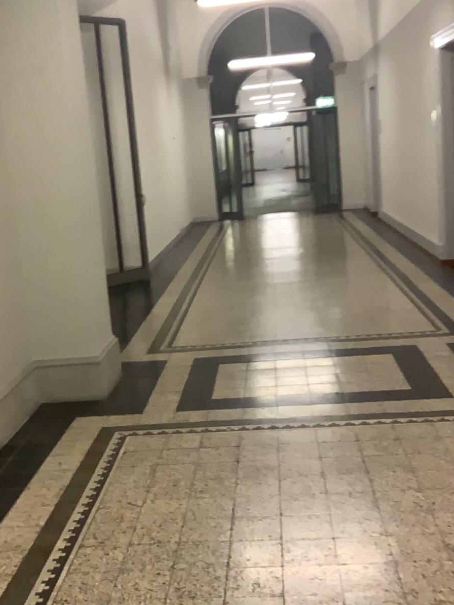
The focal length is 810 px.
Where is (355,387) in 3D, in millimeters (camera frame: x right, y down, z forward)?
(772, 509, 4948)

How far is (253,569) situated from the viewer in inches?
117

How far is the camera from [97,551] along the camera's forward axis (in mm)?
3181

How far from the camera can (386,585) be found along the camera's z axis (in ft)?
9.30

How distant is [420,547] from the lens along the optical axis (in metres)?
3.08

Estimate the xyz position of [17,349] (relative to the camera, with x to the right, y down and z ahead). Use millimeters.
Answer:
(-1279, 288, 4946)

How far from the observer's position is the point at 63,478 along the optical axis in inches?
154

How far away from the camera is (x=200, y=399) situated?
496 cm

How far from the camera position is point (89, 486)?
3792 mm

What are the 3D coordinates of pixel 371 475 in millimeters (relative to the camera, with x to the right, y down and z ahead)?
(649, 777, 3747)

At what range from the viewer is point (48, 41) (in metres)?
4.84

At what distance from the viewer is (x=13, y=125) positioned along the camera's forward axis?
4759 millimetres
